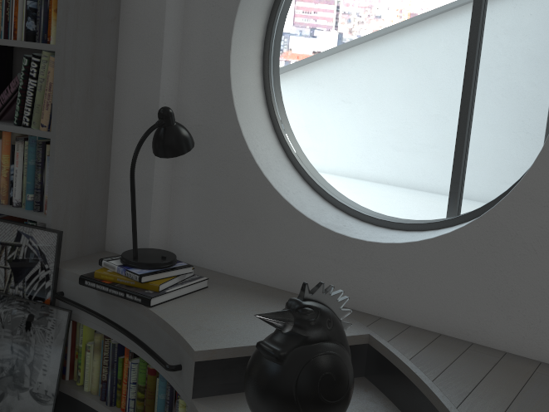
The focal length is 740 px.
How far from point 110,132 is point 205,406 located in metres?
1.52

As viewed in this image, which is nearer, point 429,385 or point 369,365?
point 429,385

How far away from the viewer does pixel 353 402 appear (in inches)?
105

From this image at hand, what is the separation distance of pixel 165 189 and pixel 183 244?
0.91 ft

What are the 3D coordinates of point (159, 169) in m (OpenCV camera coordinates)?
(-0.53, -0.17, 3.46)

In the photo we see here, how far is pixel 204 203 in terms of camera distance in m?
3.47

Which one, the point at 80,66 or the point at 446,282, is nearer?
the point at 446,282

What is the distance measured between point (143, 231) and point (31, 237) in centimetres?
49

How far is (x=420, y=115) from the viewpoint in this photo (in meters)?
22.8

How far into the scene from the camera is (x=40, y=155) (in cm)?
339

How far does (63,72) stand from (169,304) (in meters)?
1.11

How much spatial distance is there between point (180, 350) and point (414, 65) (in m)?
21.1

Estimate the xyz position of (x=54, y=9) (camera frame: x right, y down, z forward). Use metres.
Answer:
(-0.95, -0.85, 3.20)

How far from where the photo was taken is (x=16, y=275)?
11.2 feet

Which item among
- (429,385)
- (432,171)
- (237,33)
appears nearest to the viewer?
(429,385)

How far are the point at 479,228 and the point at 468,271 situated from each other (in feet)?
0.58

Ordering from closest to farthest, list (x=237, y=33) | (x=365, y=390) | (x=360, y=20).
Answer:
(x=365, y=390) < (x=237, y=33) < (x=360, y=20)

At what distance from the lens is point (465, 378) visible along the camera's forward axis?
2.51 meters

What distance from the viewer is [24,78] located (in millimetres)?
3333

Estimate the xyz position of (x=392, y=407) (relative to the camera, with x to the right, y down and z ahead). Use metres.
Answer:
(0.42, 0.72, 2.65)

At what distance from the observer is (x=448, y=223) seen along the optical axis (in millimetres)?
3102

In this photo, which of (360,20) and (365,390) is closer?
(365,390)

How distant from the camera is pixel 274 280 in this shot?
3312 millimetres
